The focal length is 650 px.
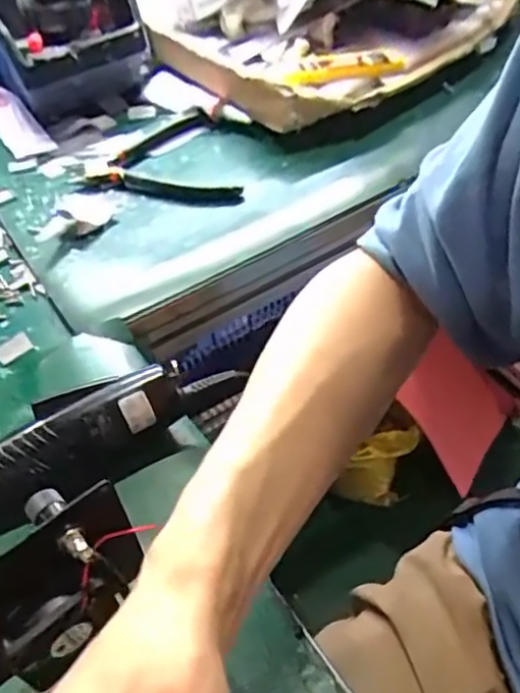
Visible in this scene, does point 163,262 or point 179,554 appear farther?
point 163,262

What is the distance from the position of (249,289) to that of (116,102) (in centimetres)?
25.7

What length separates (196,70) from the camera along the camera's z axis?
0.624m

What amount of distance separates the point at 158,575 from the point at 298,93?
0.451 m

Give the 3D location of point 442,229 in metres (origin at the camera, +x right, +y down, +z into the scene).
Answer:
(0.083, -0.051, 0.316)

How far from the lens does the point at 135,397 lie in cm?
37.2

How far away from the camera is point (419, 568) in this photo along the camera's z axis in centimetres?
43.4

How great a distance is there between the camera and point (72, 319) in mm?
473

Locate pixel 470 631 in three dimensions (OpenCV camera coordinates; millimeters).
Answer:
(130, 176, 381)

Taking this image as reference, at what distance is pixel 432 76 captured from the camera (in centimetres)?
61.0

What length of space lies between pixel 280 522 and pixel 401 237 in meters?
0.163

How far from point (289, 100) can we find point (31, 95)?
0.723ft

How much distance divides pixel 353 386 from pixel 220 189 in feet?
0.965

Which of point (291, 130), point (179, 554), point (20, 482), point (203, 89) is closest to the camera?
point (179, 554)

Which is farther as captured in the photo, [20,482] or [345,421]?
[20,482]

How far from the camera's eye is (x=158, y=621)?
0.634ft

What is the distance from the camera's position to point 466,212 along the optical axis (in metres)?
0.310

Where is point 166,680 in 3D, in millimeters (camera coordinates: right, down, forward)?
(-28, 99, 179)

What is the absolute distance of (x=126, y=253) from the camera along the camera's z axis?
52.1cm

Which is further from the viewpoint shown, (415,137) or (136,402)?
(415,137)

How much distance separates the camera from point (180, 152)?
23.22 inches

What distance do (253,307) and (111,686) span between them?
390mm

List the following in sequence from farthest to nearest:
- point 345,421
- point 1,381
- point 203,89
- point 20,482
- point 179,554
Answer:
point 203,89
point 1,381
point 20,482
point 345,421
point 179,554
